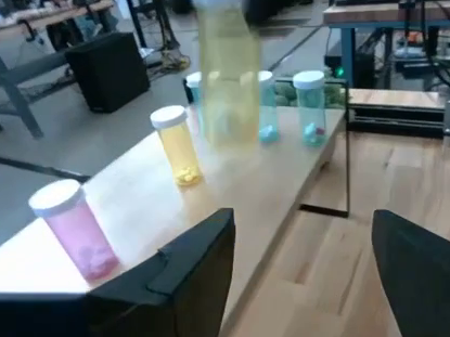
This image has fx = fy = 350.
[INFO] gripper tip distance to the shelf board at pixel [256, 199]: 0.156 metres
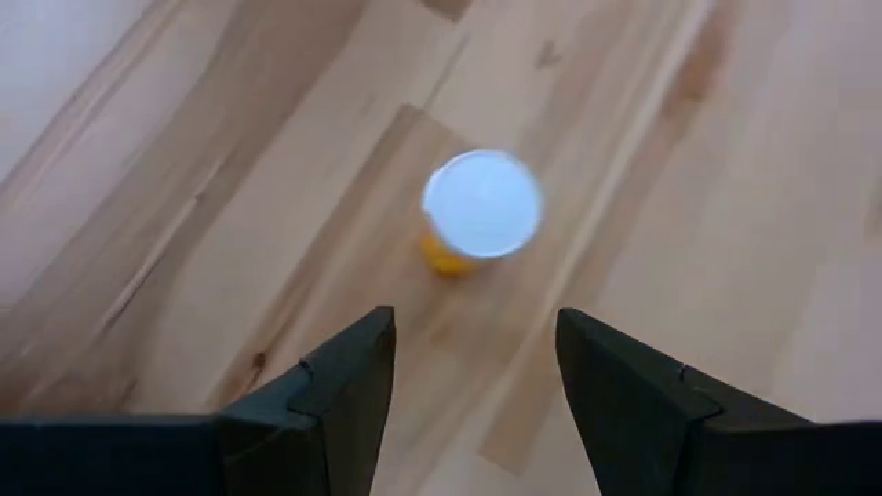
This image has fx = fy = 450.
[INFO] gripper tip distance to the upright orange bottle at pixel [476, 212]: 0.029 metres
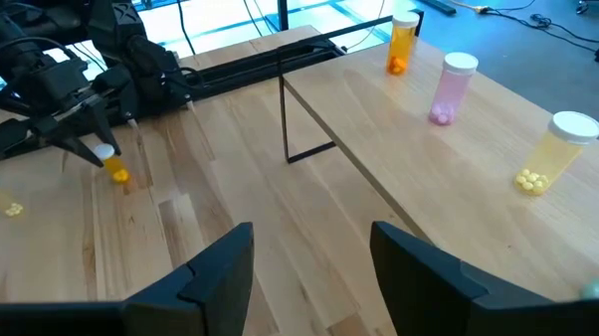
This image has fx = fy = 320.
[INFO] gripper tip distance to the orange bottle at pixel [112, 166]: 0.445 metres
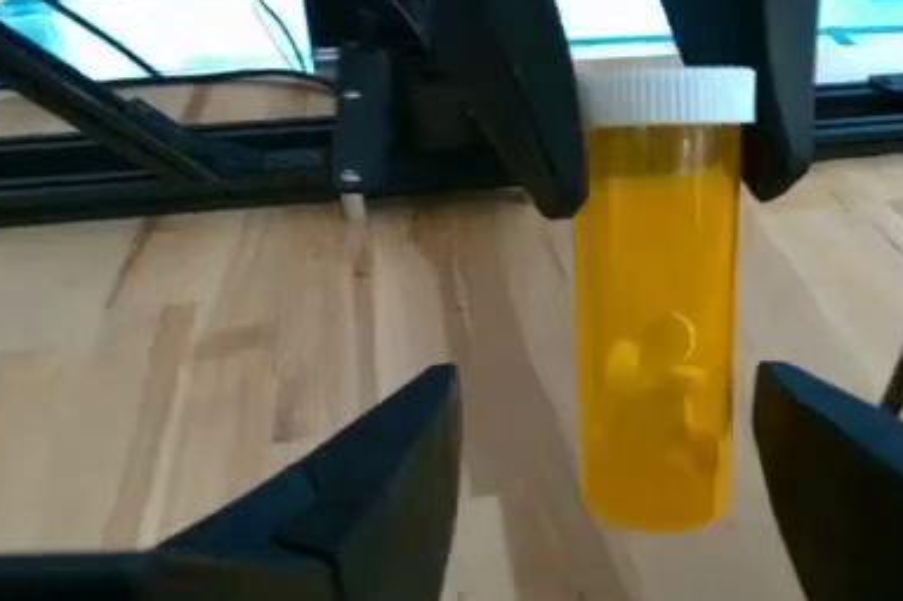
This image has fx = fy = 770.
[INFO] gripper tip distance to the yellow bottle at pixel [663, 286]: 0.020 metres
